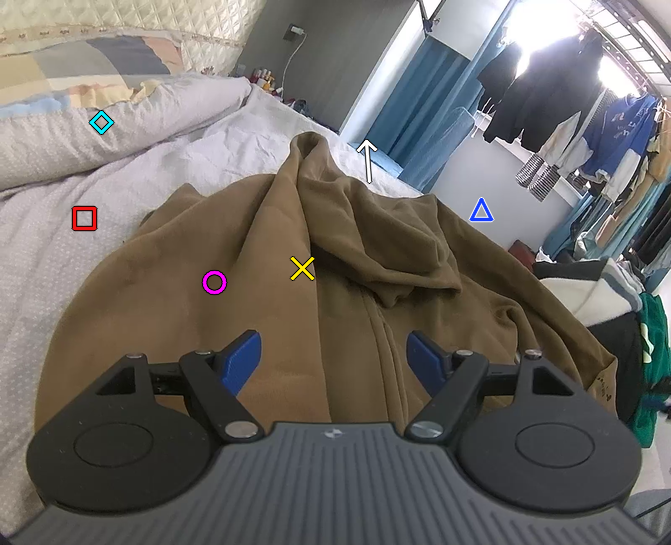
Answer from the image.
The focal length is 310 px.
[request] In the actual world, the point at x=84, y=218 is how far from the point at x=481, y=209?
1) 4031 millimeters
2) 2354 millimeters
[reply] 2
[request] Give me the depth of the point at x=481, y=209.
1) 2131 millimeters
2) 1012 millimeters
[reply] 1
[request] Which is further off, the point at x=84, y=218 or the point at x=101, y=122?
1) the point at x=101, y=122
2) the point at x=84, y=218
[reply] 1
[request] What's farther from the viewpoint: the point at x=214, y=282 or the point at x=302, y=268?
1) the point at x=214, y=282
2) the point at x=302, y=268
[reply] 2
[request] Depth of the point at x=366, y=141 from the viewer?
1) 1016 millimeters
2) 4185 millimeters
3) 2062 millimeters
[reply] 3
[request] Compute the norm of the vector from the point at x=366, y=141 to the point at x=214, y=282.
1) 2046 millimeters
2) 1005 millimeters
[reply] 1
